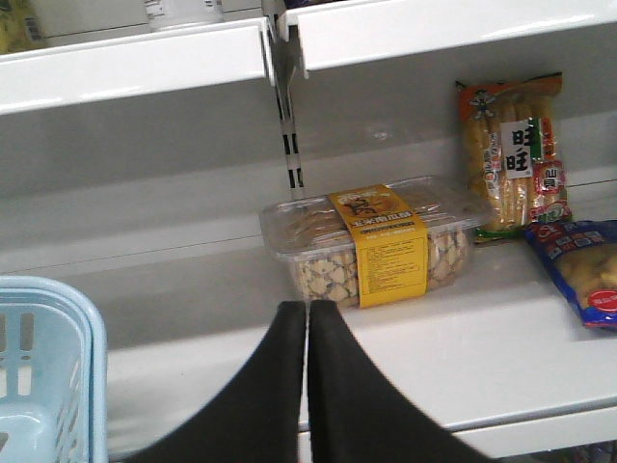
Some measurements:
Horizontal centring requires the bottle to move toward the right.
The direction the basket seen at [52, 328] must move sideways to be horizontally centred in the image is right.
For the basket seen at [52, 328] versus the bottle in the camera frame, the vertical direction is down.
